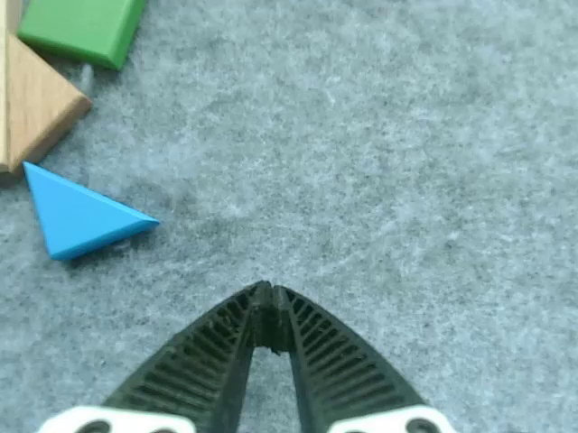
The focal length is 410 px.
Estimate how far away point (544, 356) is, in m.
0.135
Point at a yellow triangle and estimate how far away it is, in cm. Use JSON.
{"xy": [45, 104], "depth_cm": 13.3}
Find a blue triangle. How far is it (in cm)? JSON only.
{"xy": [81, 221], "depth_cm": 12.9}
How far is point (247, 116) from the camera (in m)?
0.144
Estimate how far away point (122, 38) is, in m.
0.138
